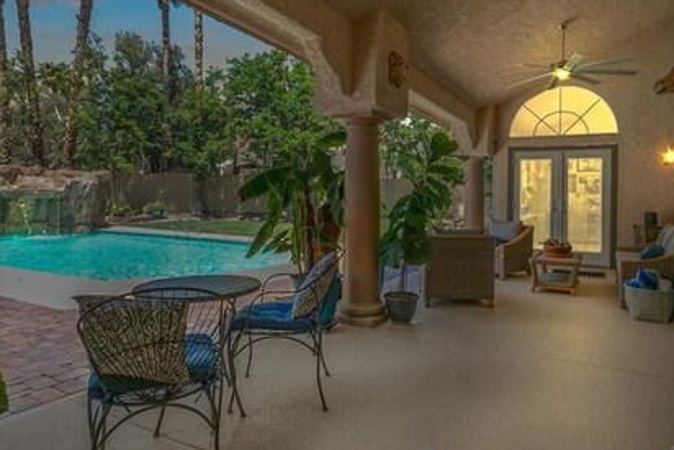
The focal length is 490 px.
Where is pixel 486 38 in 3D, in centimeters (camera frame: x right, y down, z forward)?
(199, -247, 622)

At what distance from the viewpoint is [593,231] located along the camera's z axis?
895 centimetres

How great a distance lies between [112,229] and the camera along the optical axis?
1510 cm

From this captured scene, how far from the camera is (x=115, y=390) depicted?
2227mm

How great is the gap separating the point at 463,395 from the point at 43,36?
33781mm

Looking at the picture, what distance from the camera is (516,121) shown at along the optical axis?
9547 millimetres

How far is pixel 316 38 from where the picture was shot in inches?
164

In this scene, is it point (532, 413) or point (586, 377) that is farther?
point (586, 377)

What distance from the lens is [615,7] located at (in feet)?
21.5

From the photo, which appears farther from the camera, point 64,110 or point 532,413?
point 64,110

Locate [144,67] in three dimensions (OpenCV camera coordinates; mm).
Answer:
(-8428, -6973, 21729)

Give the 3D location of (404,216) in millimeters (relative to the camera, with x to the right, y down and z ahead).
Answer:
(735, -97, 5207)

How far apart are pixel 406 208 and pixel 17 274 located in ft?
17.4

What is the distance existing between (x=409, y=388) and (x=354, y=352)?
33.5 inches

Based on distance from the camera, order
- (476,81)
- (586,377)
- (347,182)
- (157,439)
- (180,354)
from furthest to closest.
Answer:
(476,81)
(347,182)
(586,377)
(157,439)
(180,354)

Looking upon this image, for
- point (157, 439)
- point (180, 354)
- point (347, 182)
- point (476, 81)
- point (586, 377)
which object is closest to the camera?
point (180, 354)

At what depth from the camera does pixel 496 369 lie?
3786mm

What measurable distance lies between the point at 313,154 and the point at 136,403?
335cm

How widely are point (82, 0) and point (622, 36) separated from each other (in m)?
15.2

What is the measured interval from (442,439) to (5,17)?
63.3 feet

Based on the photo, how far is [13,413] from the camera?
10.3ft

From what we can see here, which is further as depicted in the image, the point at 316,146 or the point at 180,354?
the point at 316,146

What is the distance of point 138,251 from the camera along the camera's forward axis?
42.9 feet
